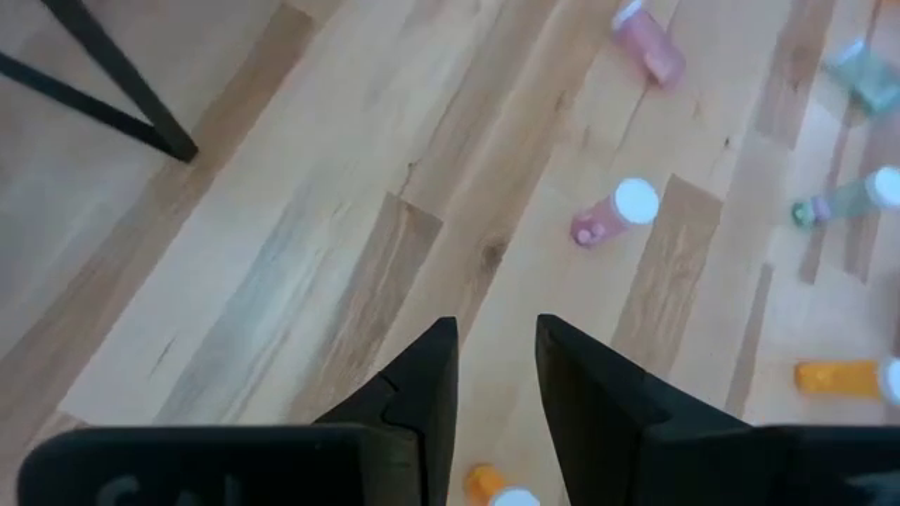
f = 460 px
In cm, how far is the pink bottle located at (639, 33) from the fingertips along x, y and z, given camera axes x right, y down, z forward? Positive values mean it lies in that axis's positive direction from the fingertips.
12.8, -18.7, 22.8
